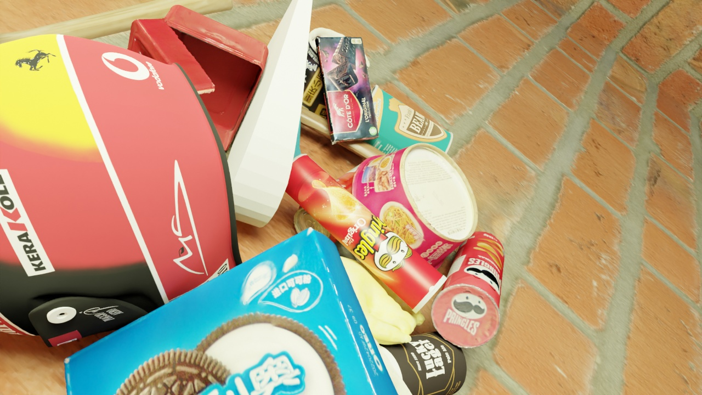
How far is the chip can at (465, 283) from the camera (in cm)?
64.5
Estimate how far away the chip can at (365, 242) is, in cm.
56.8
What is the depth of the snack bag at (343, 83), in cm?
72.6
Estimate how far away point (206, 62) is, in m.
0.534
